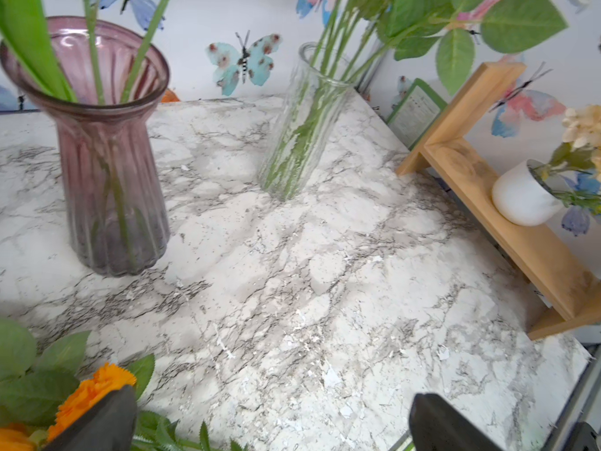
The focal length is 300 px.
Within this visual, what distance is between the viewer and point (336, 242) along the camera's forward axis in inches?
18.91

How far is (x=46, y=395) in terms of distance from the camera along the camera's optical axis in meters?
0.222

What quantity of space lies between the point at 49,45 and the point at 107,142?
0.062 metres

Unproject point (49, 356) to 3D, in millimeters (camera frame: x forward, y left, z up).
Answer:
(236, 221, -108)

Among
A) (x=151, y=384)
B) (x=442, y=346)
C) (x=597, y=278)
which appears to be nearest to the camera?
(x=151, y=384)

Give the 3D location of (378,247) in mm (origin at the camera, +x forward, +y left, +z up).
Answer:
(512, -128, -35)

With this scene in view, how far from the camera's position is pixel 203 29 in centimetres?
48.2

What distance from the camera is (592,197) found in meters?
0.488

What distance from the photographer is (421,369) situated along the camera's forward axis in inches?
16.32

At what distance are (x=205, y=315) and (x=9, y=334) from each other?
17.7 centimetres

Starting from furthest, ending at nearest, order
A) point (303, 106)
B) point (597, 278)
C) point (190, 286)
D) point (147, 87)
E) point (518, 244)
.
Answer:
point (597, 278) → point (518, 244) → point (303, 106) → point (190, 286) → point (147, 87)

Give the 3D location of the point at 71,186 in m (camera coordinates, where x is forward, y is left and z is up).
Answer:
(0.235, 0.194, 0.031)

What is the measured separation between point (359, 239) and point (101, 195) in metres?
0.380

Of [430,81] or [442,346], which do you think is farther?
[430,81]

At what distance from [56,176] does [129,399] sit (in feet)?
1.265

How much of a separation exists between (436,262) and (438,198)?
0.566ft

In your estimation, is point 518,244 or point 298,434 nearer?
point 298,434

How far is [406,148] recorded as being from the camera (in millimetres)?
728

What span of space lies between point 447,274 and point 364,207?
0.175m

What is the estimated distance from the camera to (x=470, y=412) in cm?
40.8

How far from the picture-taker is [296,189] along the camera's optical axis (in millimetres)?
477

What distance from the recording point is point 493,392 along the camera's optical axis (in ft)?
1.449

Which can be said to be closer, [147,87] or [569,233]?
[147,87]
